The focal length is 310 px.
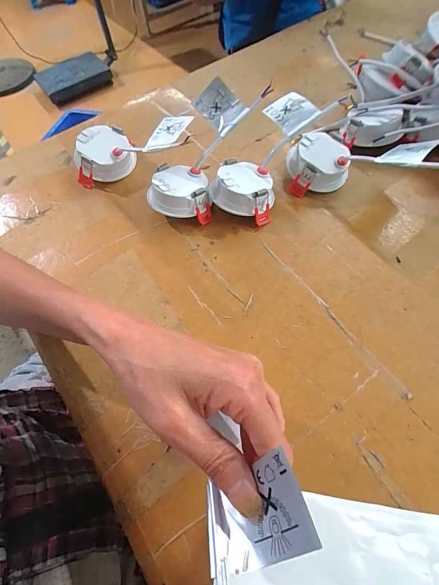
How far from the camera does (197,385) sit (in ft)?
0.519

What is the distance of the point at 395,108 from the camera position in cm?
36.1

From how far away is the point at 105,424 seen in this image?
24.4 cm

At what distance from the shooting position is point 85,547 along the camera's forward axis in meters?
0.259

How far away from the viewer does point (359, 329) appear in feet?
0.894

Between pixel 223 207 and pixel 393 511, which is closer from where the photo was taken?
pixel 393 511

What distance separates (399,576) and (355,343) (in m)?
0.149

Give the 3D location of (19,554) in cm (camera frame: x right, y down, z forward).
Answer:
(-15.3, 20.1, 23.9)

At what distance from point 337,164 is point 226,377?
0.947 ft

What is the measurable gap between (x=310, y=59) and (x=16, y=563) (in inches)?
26.74

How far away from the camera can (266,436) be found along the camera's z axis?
15.3cm

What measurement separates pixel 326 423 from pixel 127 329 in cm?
16.5

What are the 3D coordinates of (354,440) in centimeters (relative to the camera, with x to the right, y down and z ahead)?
(10.0, 11.0, 23.1)

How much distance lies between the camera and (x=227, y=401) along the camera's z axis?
15.2 cm

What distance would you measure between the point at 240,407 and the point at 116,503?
0.142 m

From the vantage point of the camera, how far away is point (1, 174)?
15.95 inches

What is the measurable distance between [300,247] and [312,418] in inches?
6.49

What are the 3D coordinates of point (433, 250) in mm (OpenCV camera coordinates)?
(212, -41, 308)

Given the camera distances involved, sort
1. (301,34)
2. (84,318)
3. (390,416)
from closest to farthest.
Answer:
(84,318), (390,416), (301,34)

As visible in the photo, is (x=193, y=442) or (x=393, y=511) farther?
(x=393, y=511)

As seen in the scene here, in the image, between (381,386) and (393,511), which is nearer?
(393,511)

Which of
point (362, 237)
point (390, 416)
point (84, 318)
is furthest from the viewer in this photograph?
point (362, 237)

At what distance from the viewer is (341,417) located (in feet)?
0.785
